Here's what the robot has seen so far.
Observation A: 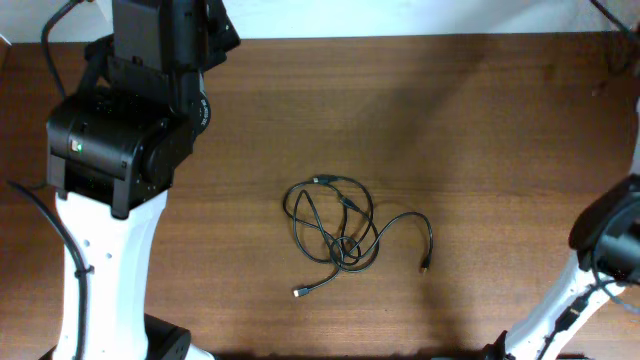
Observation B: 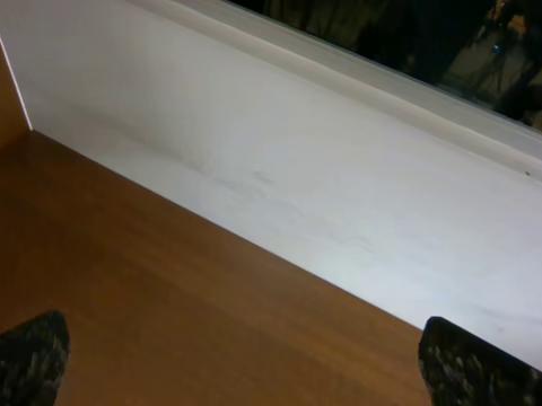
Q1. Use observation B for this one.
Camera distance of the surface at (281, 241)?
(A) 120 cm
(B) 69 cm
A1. (B) 69 cm

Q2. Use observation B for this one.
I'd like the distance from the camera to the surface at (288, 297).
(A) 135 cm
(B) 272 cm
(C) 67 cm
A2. (C) 67 cm

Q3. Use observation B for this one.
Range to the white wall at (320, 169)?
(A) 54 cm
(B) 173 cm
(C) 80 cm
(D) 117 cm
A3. (A) 54 cm

